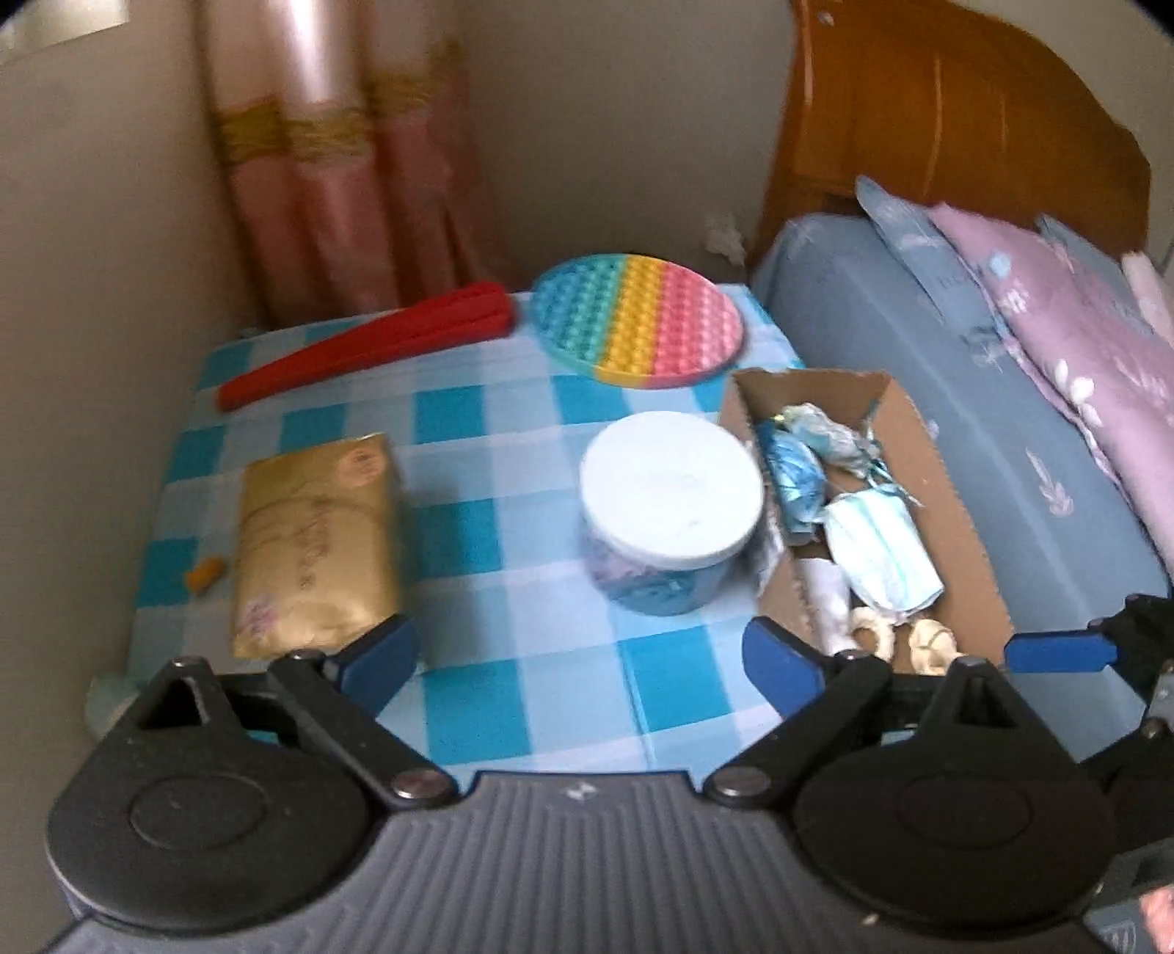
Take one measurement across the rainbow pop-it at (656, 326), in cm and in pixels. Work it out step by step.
Real size: about 19.8 cm
Endpoints: (531, 298), (741, 345)
Apparent size = sqrt((741 - 531)^2 + (345 - 298)^2) = 215 px
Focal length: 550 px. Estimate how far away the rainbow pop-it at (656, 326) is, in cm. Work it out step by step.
Distance from the camera = focal length * real size / apparent size = 550 * 19.8 / 215 = 50.7 cm
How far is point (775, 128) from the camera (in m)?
0.97
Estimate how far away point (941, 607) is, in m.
0.30
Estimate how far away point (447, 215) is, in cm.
70.4
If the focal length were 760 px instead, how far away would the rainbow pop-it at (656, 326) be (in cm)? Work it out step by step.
Distance from the camera = focal length * real size / apparent size = 760 * 19.8 / 215 = 70.0 cm
